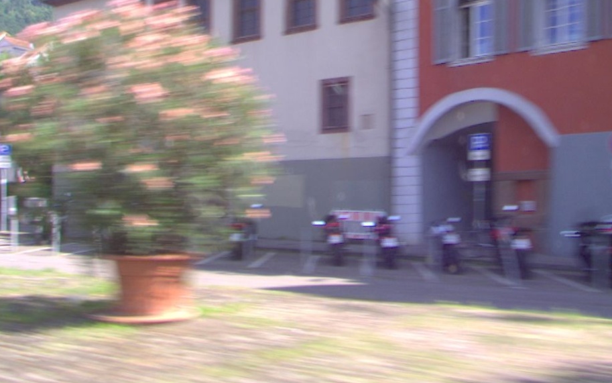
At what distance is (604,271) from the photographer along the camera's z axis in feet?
36.1

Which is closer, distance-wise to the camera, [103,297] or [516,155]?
[103,297]

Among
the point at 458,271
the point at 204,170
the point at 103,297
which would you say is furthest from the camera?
the point at 458,271

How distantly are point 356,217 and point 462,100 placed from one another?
480 centimetres

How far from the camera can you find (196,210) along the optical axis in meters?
6.93

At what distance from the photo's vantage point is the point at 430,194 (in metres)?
20.1

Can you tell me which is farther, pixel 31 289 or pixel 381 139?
pixel 381 139

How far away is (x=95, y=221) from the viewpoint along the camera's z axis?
5.77 metres

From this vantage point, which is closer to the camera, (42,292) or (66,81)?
(66,81)

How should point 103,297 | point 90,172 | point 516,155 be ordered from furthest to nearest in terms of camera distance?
point 516,155, point 103,297, point 90,172

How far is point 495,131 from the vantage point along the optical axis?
1999 centimetres

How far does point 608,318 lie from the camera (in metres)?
8.73

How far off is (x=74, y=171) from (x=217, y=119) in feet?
3.99

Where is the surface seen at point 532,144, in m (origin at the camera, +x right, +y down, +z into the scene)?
(6.18, -1.24, 17.30)

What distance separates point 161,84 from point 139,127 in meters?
0.63

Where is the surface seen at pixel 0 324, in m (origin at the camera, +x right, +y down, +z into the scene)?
(-2.55, 1.09, 6.04)

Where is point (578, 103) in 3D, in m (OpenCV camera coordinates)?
(6.91, -2.15, 15.91)

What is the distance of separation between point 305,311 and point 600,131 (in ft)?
38.5

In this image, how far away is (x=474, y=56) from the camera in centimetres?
1831

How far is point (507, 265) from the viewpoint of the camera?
13.9 metres

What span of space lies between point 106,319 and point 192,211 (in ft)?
3.87

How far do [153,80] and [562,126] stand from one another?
1320 centimetres

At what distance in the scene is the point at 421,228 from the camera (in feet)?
65.3
